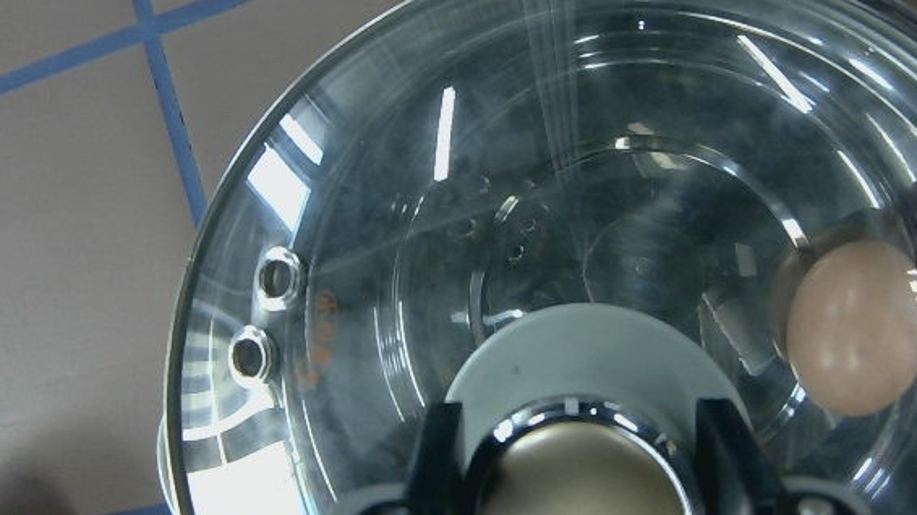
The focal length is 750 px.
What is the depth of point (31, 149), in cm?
39.1
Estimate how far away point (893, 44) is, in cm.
18.3
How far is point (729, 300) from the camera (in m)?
0.283
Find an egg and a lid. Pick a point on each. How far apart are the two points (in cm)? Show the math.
Egg: pixel (854, 329), depth ≈ 23.5 cm
Lid: pixel (653, 146), depth ≈ 27.4 cm
Gap in the image plane ≈ 8.1 cm
Depth gap = 27.4 - 23.5 = 3.9 cm
Distance = √(gap in the image plane² + depth gap²) = √(8.1² + 3.9²) = 9.0 cm
